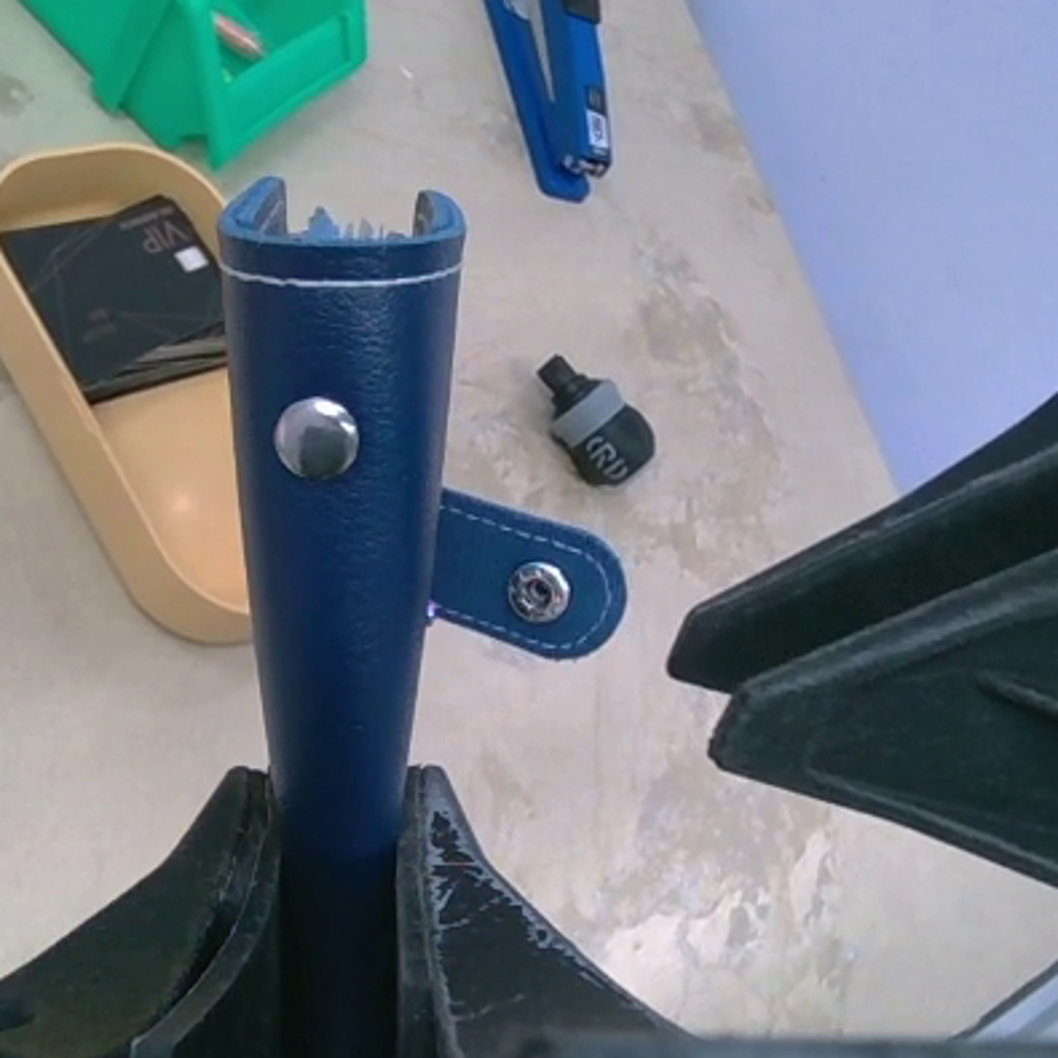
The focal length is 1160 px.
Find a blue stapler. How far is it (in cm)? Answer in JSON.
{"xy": [547, 25], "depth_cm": 62.5}
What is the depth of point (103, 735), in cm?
39.7
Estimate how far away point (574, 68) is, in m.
0.613
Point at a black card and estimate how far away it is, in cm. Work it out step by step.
Position in the image: (121, 274)
Endpoints: (97, 220), (147, 384)
Size in pixels = sqrt((147 - 97)^2 + (384 - 220)^2) = 171 px
Actual size: about 6.5 cm
Depth = focal length * actual size / size in pixels = 1160 * 6.5 / 171 = 44.1 cm
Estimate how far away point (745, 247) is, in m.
0.730
